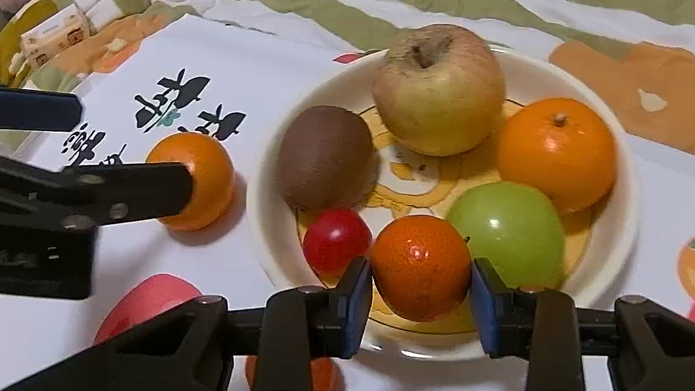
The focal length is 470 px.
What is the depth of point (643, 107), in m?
0.527
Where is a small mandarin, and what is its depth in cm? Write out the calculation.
Position in the image: (421, 268)
Edge pixels: (408, 215), (436, 318)
Size in the image = sqrt((436 - 408)^2 + (318 - 215)^2) = 107 px
Real size ≈ 3.2 cm
Depth = focal length * real size / size in the image = 470 * 3.2 / 107 = 14.1 cm
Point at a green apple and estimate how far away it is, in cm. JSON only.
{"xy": [507, 230], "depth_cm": 18.1}
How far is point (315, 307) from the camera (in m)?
0.100
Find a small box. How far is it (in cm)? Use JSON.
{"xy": [56, 33], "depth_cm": 72.2}
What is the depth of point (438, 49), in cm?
24.0
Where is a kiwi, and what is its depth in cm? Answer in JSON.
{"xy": [325, 158], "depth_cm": 23.5}
